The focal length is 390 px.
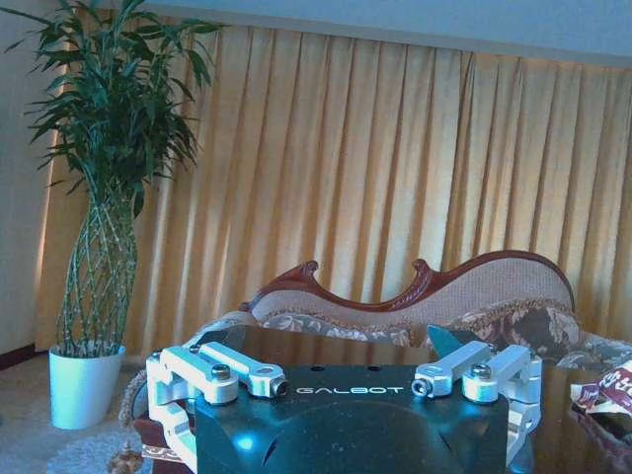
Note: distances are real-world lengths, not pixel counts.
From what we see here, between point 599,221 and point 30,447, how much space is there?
3.362 m

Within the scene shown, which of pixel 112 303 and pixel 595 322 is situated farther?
pixel 595 322

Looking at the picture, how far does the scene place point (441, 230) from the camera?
2483 millimetres

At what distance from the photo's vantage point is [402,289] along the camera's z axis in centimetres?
253.1

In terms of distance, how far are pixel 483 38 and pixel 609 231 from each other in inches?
58.89

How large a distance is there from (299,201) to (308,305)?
0.860 metres

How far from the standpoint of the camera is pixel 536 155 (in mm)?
2550

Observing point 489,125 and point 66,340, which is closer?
point 66,340

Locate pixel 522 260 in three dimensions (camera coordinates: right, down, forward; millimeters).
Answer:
(1048, 93, 1975)

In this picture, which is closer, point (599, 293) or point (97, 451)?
point (97, 451)

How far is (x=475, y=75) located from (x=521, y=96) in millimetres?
337

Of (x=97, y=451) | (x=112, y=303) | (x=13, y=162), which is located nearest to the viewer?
(x=97, y=451)

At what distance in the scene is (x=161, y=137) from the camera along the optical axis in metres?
1.890

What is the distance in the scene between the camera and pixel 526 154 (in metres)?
2.552

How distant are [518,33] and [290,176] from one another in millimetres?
1560

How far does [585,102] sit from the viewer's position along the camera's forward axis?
2539 mm

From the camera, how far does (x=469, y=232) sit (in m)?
2.553

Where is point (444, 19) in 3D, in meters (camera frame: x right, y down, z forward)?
(0.703, -1.233, 2.133)

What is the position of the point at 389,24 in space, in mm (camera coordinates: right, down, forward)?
(420, -1273, 2256)

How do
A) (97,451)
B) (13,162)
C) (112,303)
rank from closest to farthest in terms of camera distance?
(97,451) < (112,303) < (13,162)

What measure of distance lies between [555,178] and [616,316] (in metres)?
0.992

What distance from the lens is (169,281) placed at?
2.560 metres

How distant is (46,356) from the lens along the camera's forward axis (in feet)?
8.373
